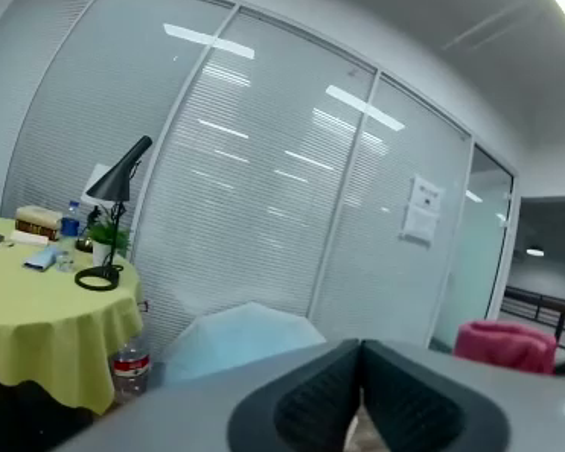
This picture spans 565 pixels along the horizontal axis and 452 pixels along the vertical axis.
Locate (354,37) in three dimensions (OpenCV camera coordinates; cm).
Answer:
(46.8, -151.0, 145.7)

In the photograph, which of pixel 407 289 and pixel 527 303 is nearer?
pixel 407 289

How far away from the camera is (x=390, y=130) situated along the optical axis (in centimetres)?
155.2

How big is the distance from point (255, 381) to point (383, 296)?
5.925 ft

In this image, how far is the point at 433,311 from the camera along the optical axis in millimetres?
1719

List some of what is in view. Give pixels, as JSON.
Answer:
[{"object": "water bottle", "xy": [133, 367]}]

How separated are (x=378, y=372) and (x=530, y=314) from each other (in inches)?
186.20

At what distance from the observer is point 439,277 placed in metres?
1.713

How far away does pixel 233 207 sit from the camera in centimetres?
143.6

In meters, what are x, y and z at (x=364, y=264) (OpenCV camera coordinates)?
(0.589, 0.284, 1.585)

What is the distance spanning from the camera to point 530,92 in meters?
1.636

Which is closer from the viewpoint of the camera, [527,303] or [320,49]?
[320,49]

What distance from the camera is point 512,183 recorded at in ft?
6.167

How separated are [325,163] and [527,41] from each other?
9.187 ft

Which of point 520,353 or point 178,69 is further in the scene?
point 178,69

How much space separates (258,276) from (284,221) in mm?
384

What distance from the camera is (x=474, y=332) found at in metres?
0.110

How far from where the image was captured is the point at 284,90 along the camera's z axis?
1425 millimetres
